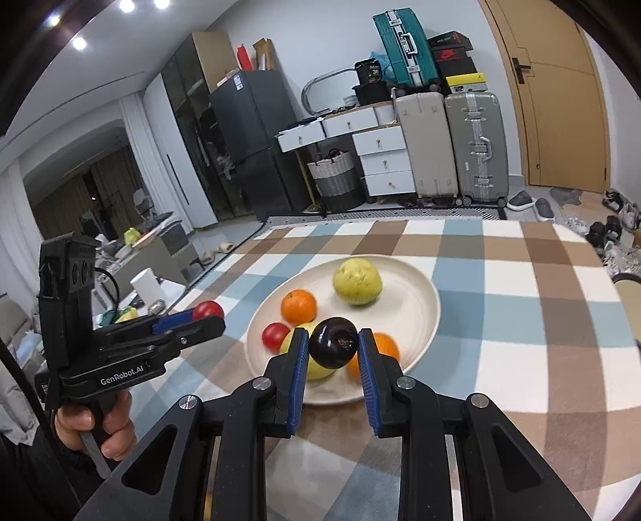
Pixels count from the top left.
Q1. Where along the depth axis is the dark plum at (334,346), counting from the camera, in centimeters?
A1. Around 11.7 centimeters.

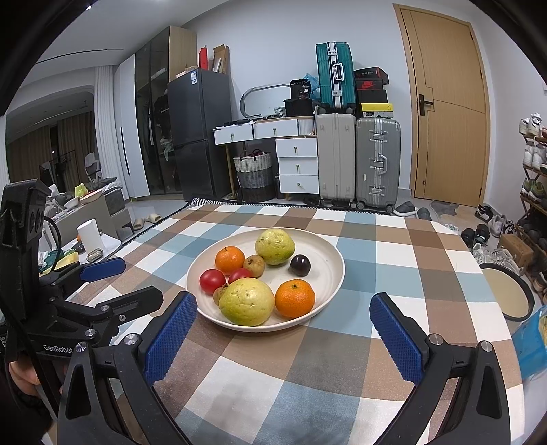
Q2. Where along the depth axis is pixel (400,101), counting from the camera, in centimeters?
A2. Around 164.9 centimeters.

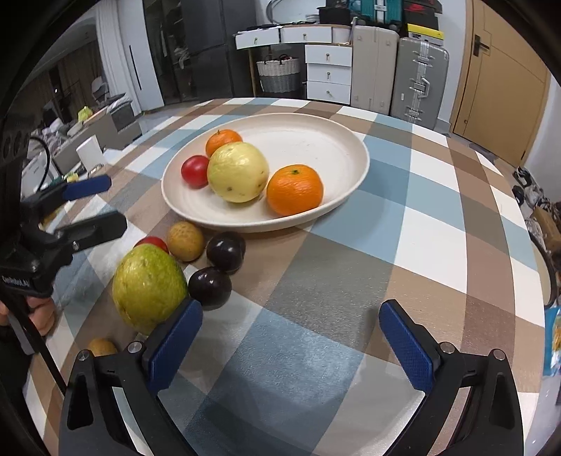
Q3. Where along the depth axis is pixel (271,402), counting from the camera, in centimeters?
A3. Around 9.1 centimeters.

